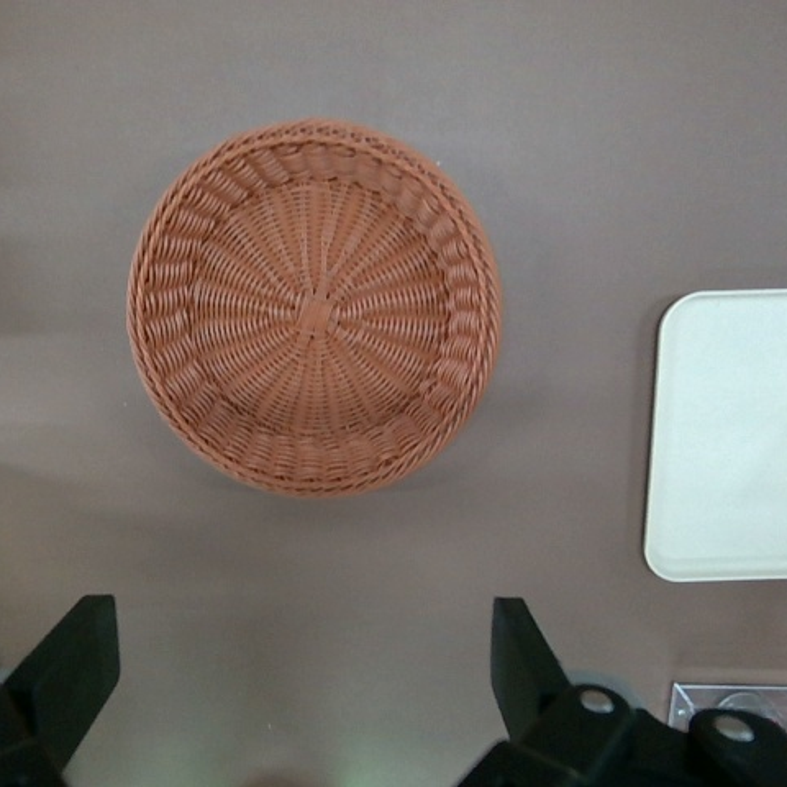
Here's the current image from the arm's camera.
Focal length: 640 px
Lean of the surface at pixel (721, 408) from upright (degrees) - 90°
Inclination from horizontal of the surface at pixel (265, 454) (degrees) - 53°
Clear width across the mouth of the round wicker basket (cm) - 27.5 centimeters
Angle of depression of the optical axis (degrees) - 78°
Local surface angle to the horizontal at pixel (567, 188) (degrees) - 0°
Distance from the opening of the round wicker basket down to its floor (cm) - 4.7 centimeters
